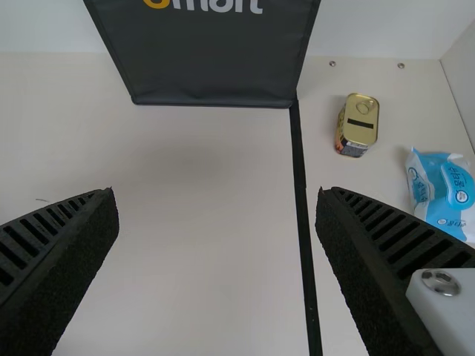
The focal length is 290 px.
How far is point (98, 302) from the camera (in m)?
0.396
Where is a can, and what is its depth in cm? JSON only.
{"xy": [358, 118], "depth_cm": 47.5}
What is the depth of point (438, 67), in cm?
59.0
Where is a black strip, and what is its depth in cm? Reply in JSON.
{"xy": [314, 335], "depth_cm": 38.5}
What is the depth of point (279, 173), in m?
0.482
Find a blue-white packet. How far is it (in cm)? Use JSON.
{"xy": [441, 185], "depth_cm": 41.8}
